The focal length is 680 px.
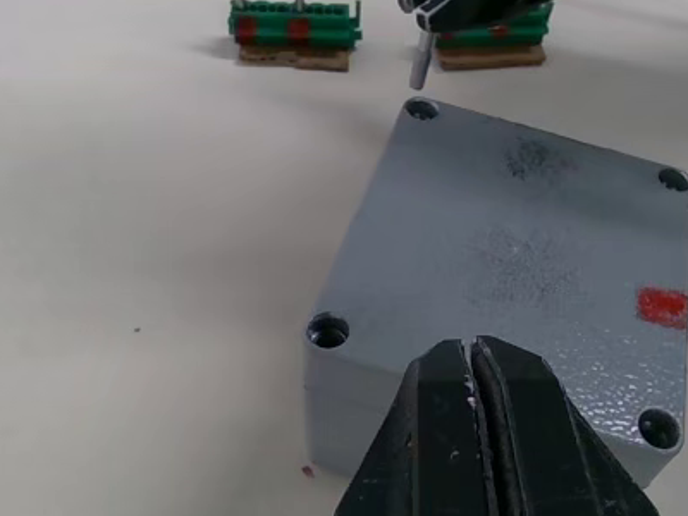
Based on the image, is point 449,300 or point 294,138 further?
point 294,138

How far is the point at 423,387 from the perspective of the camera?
76mm

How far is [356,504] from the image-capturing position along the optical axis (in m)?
0.064

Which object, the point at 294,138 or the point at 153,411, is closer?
the point at 153,411

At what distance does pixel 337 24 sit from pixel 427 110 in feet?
0.358

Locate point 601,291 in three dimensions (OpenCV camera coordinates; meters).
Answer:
(0.052, 0.007, 0.133)

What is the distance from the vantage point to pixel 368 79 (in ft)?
0.860

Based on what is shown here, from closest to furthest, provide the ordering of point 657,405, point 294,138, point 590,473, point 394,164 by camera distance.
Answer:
1. point 590,473
2. point 657,405
3. point 394,164
4. point 294,138

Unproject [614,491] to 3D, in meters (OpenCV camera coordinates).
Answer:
(0.026, 0.022, 0.061)

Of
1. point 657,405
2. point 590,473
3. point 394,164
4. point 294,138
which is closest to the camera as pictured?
point 590,473

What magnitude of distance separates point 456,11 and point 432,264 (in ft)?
0.198

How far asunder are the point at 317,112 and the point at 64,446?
14.0 centimetres

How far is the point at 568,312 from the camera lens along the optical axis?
0.426 feet

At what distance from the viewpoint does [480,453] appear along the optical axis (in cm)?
6.7

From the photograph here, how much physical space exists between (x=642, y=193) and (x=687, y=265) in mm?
22

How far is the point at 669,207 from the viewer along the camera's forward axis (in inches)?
5.91

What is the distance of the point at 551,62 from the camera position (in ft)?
0.909

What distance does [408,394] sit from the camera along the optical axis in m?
0.079

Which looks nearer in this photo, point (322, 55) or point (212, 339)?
point (212, 339)

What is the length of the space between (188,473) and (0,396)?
5.3 centimetres

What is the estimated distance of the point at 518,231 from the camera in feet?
0.470

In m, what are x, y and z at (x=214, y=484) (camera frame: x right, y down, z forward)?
(-0.031, 0.054, 0.160)

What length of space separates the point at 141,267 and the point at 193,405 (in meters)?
0.049
